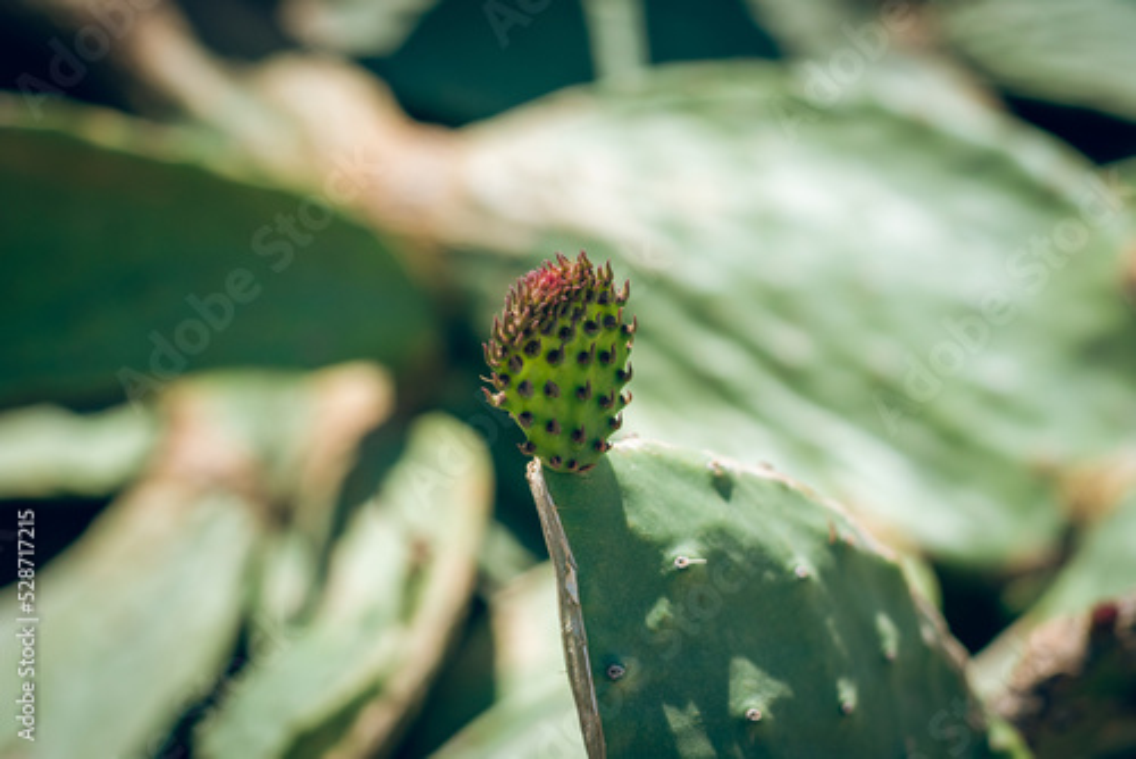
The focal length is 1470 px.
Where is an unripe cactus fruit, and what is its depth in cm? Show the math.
Position in the image: (562, 360)
Opposite edges: (562, 255), (562, 471)
Span in the image = 471 - 255 = 216 px
Actual span ~ 4.8 cm
Depth = focal length * actual span / span in the image = 1470 * 4.8 / 216 = 32.7 cm
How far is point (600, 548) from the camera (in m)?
0.342
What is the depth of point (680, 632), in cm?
35.1
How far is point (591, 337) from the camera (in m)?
0.329
